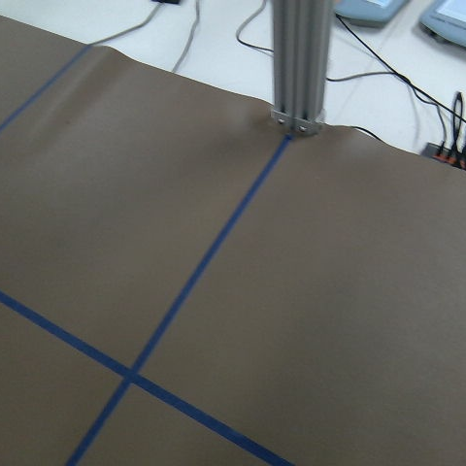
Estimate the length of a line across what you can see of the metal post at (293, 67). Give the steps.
True size ~ 6.2 cm
Edges: (274, 67), (325, 67)
Size in the image = 325 - 274 = 51 px
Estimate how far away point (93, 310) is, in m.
0.501
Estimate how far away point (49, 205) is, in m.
0.578
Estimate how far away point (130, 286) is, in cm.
51.2
